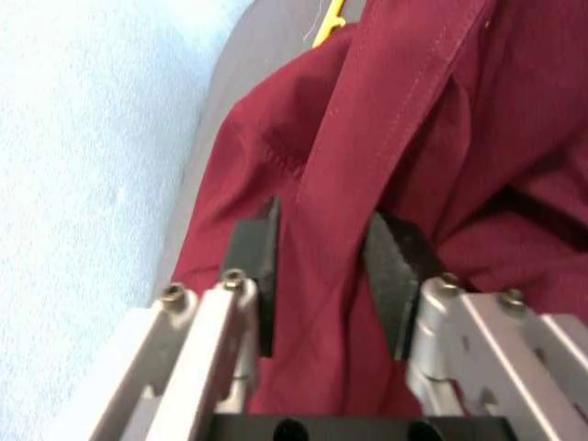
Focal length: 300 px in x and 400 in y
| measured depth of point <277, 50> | 407 millimetres. |
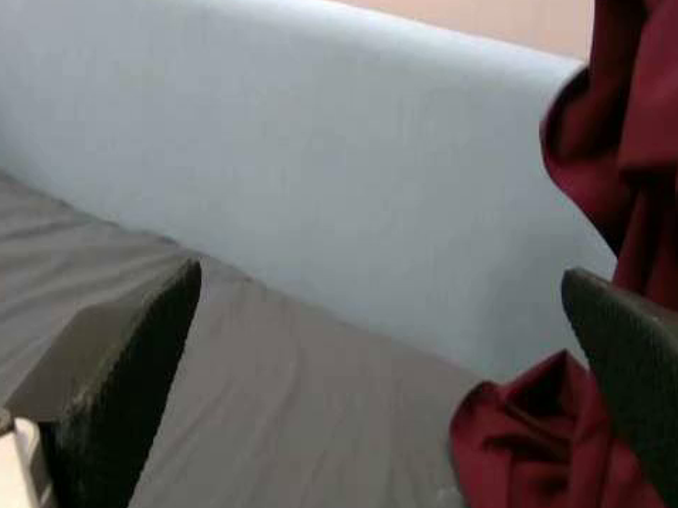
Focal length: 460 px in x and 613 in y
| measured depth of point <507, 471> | 464 millimetres. |
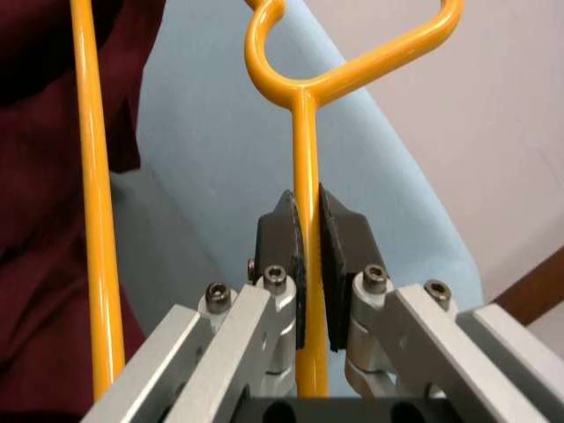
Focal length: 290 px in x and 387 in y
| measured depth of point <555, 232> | 580 millimetres. |
